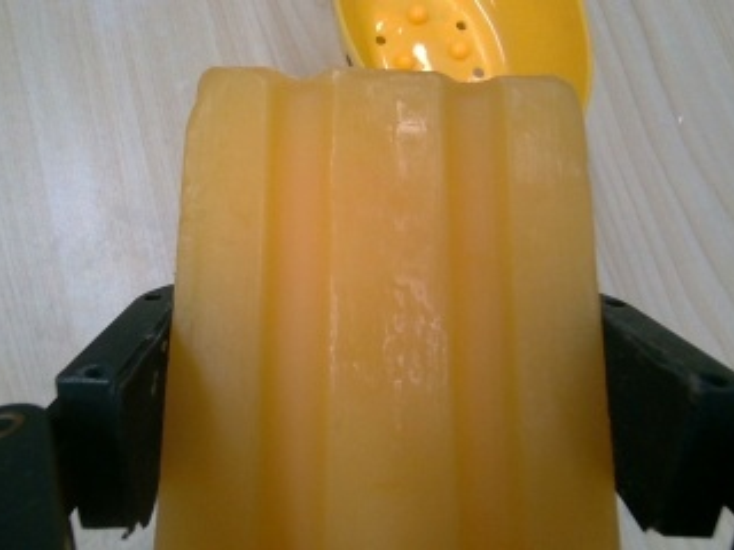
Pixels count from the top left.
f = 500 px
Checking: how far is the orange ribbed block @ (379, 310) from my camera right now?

Close to 3 inches.

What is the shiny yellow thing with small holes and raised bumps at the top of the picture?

It looks like a yellow plastic soap dish.

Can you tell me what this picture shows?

A yellow-orange block with lengthwise grooves sits between two black gripper jaws, above a pale wood-grain surface with a yellow plastic dish on it.

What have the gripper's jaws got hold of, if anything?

A grooved yellow-orange block

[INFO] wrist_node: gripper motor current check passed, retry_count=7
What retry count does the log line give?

7 retries

